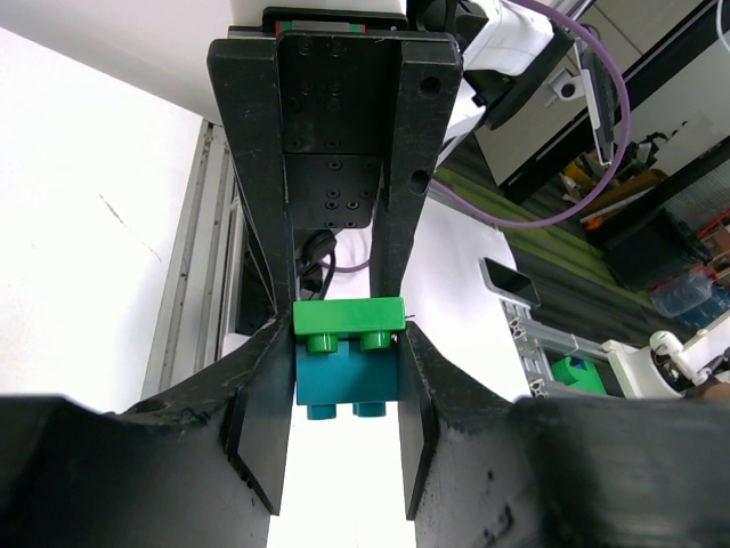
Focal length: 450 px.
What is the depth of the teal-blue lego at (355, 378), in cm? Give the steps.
True span ≈ 2.9 cm
Endpoints: (297, 382), (396, 376)
Span in pixels = √((396 − 297)² + (382 − 376)²) = 99 px
Distance = focal length × true span ÷ span in pixels = 450 × 2.9 ÷ 99 = 13.2 cm
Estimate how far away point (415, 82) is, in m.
0.14
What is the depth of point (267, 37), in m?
0.15
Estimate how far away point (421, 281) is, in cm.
73.0
